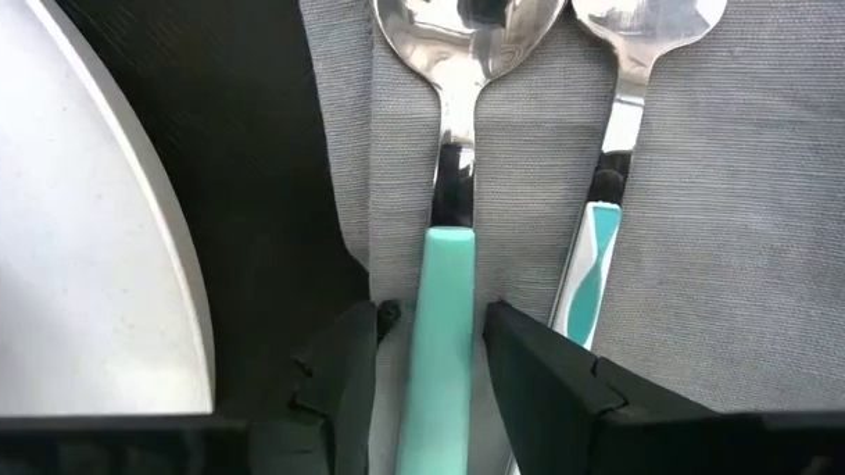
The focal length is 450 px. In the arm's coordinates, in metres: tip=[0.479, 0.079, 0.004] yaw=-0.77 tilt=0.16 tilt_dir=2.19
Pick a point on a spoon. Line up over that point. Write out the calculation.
Spoon: pixel (446, 300)
Spot straight below the gripper: (441, 325)
Offset right in the picture: about 0.000 m
Offset up in the picture: about 0.010 m
Picture right, in the arm's axes = (cos(yaw), sin(yaw)) = (cos(-0.77), sin(-0.77)) = (0.718, -0.696)
Picture up, in the arm's axes = (-sin(yaw), cos(yaw)) = (0.696, 0.718)
Move = offset right * picture right + offset up * picture up = 0.000 * (0.718, -0.696) + 0.010 * (0.696, 0.718) = (0.007, 0.007) m
Target = tip + move = (0.479, 0.079) + (0.007, 0.007) = (0.486, 0.086) m
Distance to move = sqrt(0.007^2 + 0.007^2) = 0.010 m
Lined up before moving (within 0.02 m)? 0.010 < 0.02, so yes
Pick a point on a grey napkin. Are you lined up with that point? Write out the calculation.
Grey napkin: pixel (734, 209)
Spot straight below the gripper: (441, 325)
Offset right in the picture: about 0.061 m
Offset up in the picture: about 0.030 m
Picture right, in the arm's axes = (cos(yaw), sin(yaw)) = (cos(-0.77), sin(-0.77)) = (0.718, -0.696)
Picture up, in the arm's axes = (-sin(yaw), cos(yaw)) = (0.696, 0.718)
Move = offset right * picture right + offset up * picture up = 0.061 * (0.718, -0.696) + 0.030 * (0.696, 0.718) = (0.065, -0.021) m
Target = tip + move = (0.479, 0.079) + (0.065, -0.021) = (0.544, 0.058) m
Distance to move = sqrt(0.065^2 + (-0.021)^2) = 0.068 m
Lined up (within 0.02 m)? 0.068 >= 0.02, so no
